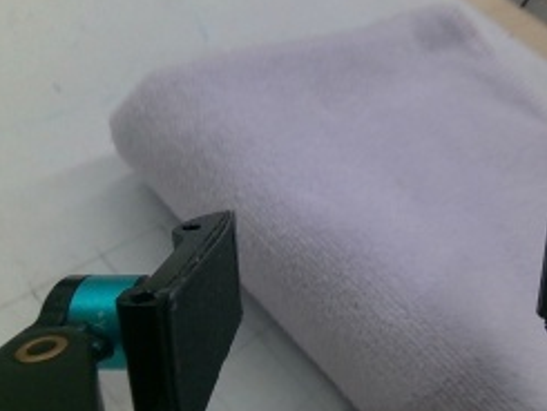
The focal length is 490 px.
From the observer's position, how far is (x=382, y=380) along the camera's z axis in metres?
0.116

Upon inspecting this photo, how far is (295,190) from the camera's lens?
0.119 metres

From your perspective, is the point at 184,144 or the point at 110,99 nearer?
the point at 184,144

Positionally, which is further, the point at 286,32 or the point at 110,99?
the point at 286,32

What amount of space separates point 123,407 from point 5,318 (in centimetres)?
3.9

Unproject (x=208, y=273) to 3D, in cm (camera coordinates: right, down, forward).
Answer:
(-1.0, 1.1, 8.1)

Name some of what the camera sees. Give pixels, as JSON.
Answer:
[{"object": "towel", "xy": [407, 211]}]

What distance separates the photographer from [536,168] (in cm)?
19.8

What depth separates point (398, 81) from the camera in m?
0.195

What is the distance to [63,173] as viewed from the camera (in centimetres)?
16.8

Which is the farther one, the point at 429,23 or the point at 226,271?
the point at 429,23

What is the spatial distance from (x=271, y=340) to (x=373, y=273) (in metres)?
0.051

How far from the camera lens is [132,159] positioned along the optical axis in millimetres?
146

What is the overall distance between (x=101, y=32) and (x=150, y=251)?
4.41 inches

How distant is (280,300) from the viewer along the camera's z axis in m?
0.124

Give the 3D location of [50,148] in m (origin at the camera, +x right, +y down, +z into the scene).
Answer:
(-0.073, -0.019, 0.174)

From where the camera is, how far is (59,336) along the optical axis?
2.78 inches

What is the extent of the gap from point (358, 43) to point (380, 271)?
115mm
